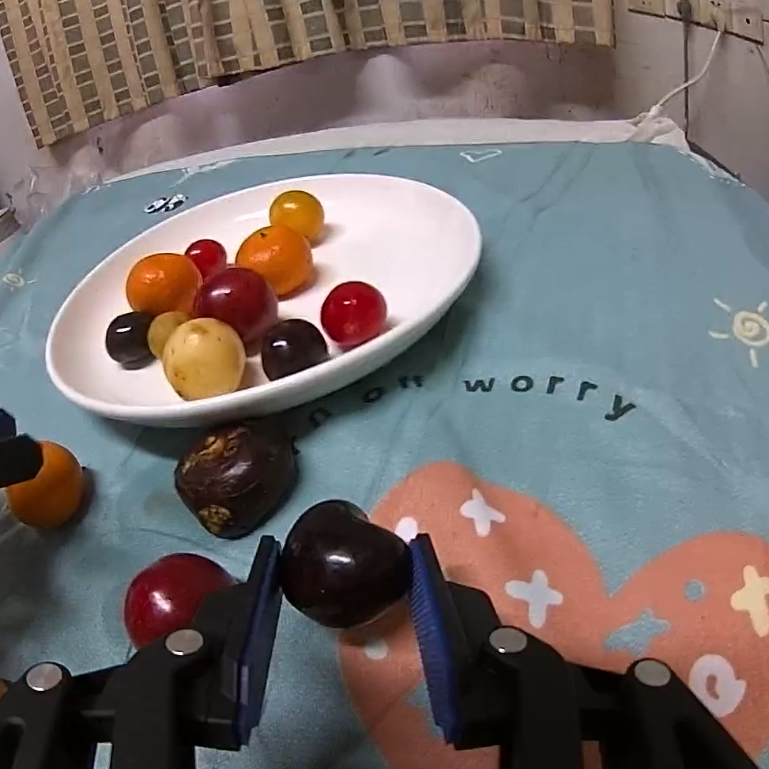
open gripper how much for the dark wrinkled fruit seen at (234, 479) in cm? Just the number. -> 4.4
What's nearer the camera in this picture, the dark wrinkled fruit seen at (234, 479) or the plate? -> dark wrinkled fruit
